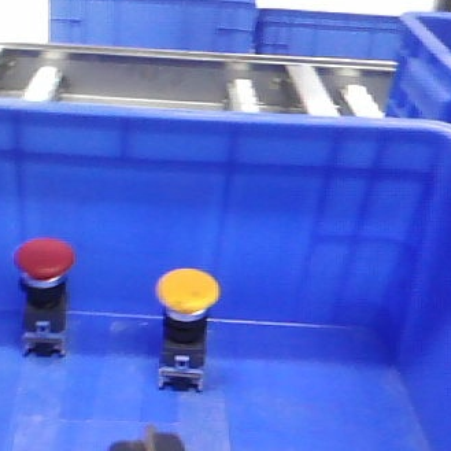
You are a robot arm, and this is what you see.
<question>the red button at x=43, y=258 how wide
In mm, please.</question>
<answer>37 mm</answer>
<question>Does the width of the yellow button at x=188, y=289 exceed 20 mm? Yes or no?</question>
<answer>Yes</answer>
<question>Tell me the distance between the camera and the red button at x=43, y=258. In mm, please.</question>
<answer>409 mm</answer>
